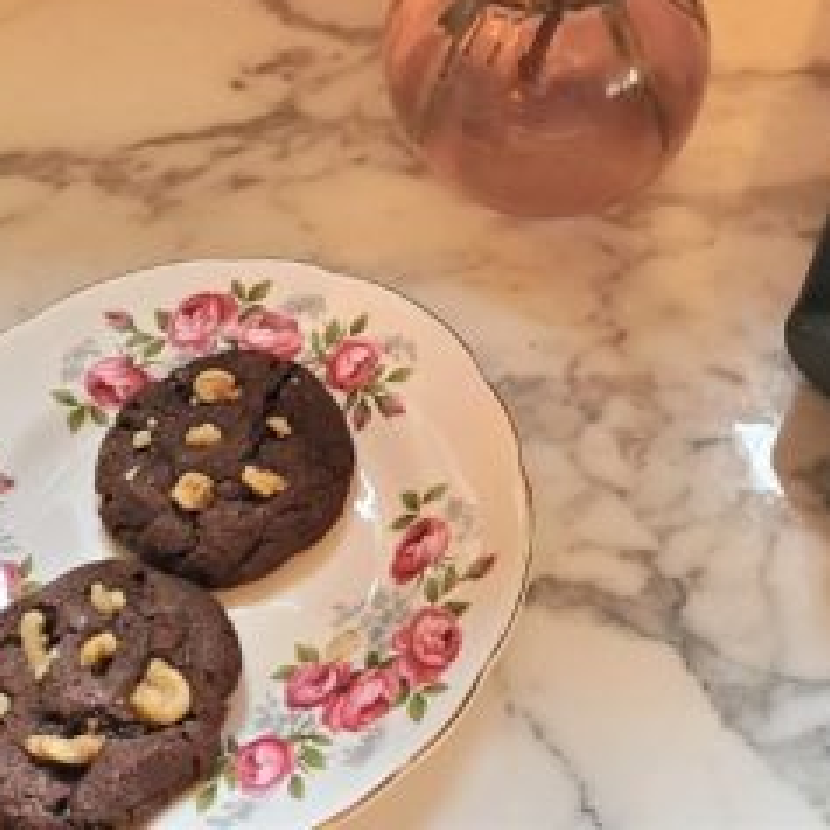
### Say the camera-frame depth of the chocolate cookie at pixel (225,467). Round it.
From where the picture was taken, the chocolate cookie at pixel (225,467) is about 26 inches away.

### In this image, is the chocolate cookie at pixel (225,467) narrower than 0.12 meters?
yes

